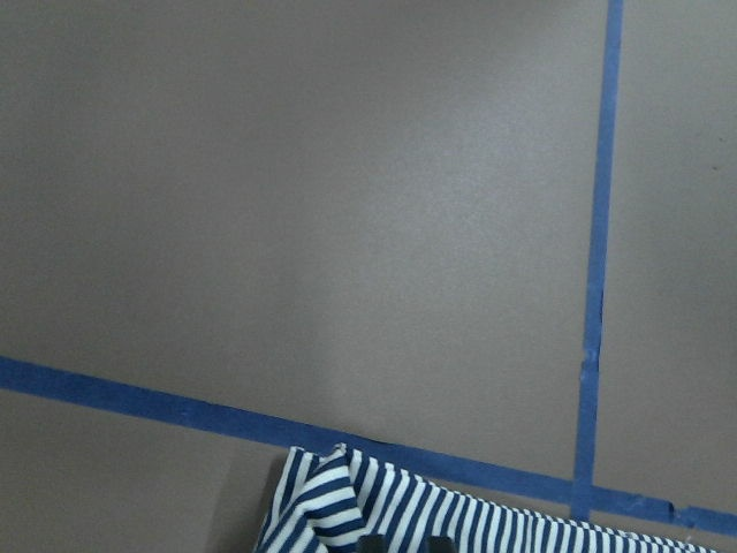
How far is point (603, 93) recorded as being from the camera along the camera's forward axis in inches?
11.73

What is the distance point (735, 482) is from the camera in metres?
0.27

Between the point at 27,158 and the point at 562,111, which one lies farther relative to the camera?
the point at 562,111

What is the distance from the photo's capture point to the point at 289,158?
231 millimetres

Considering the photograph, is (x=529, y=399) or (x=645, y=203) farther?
(x=645, y=203)

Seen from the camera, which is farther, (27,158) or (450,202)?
(450,202)

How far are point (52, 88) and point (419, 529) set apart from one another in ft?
0.72

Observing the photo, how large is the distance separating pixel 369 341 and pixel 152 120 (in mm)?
126

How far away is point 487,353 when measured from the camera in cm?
23.9

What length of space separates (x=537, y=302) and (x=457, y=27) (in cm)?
14.8

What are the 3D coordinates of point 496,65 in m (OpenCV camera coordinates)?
(0.067, -0.112, 0.280)

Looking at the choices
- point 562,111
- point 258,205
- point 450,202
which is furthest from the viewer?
point 562,111

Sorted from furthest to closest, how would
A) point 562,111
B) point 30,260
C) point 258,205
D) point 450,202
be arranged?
point 562,111 > point 450,202 > point 258,205 > point 30,260

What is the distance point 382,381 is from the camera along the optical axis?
0.725 ft

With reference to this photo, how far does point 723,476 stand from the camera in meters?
0.26

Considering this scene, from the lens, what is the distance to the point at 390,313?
0.23 meters

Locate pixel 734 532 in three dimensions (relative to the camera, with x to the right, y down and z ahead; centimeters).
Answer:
(17.7, 12.3, 25.7)

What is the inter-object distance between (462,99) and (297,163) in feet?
0.31

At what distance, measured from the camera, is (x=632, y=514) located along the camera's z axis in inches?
9.52

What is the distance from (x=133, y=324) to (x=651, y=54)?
31.9 centimetres

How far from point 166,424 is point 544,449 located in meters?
0.16

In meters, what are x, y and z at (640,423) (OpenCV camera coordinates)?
(0.130, 0.069, 0.256)

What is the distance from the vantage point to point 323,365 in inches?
8.45
